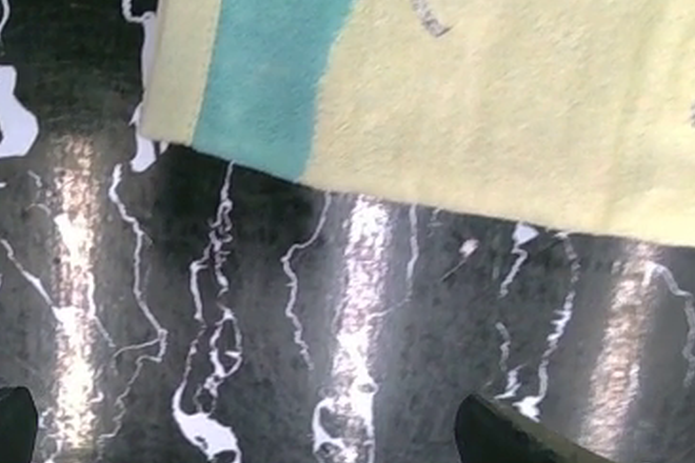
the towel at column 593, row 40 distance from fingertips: 18.4 cm
